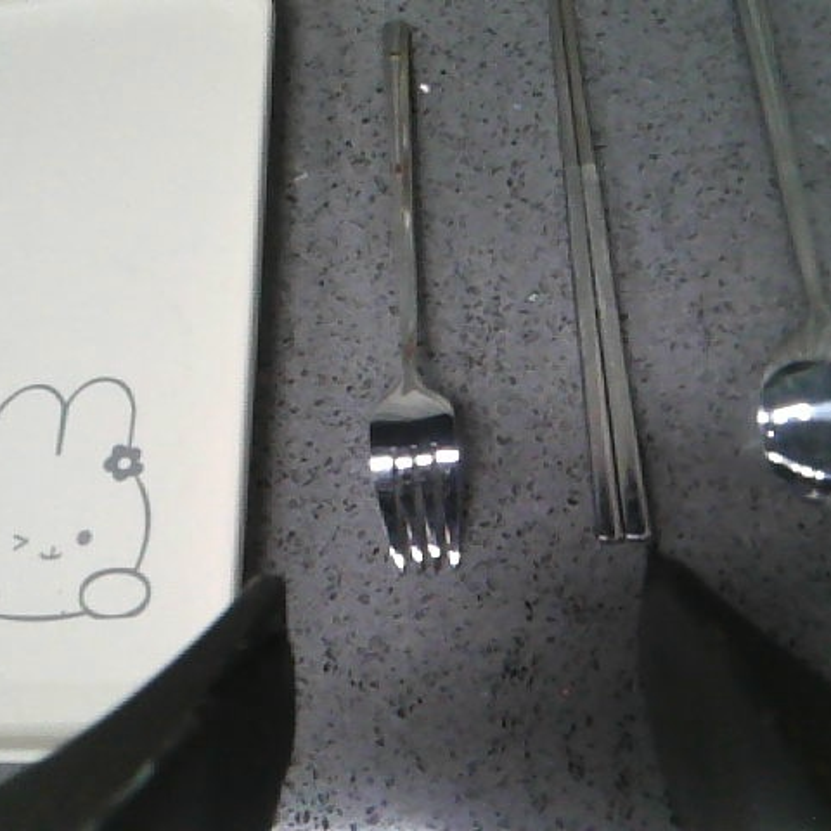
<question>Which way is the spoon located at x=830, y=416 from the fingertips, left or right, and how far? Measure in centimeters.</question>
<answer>9.6 centimeters to the right</answer>
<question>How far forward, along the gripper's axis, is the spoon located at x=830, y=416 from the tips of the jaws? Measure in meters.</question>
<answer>Roughly 0.112 meters</answer>
